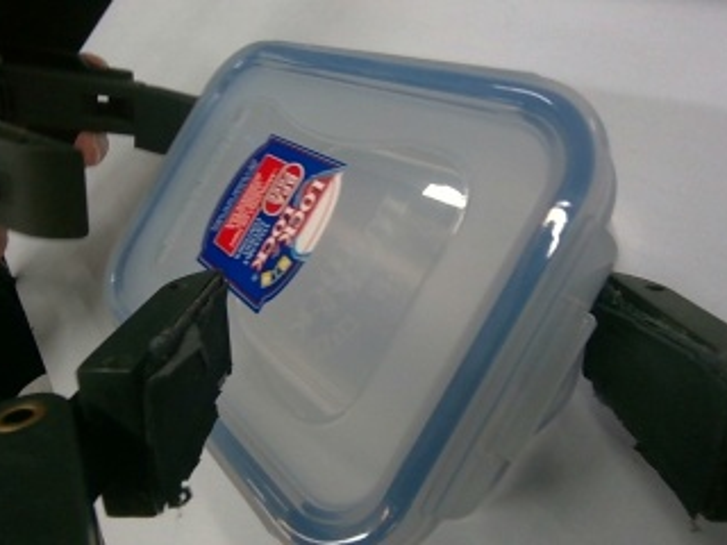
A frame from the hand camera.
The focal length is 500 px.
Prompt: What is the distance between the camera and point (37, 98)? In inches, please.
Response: Roughly 6.9 in.

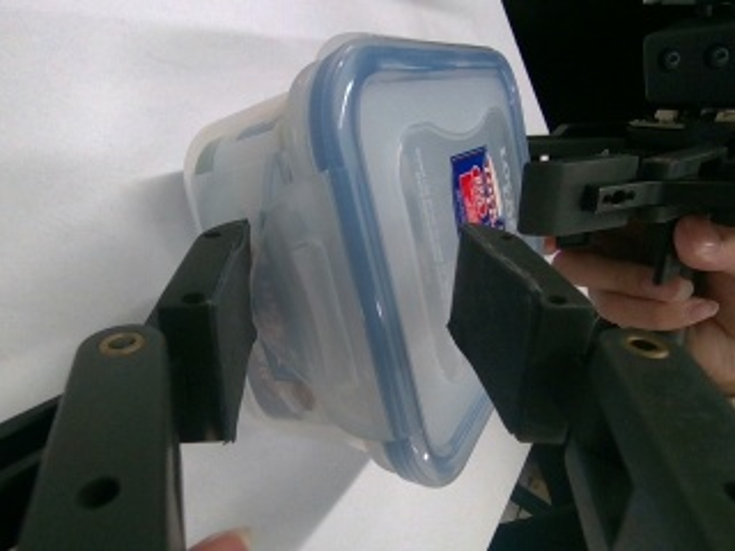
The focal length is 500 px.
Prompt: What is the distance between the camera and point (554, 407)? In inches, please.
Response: Roughly 3.1 in.

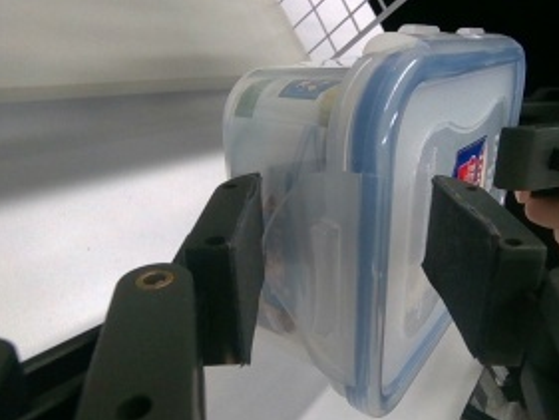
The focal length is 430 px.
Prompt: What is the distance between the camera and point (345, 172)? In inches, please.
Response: Roughly 3.7 in.

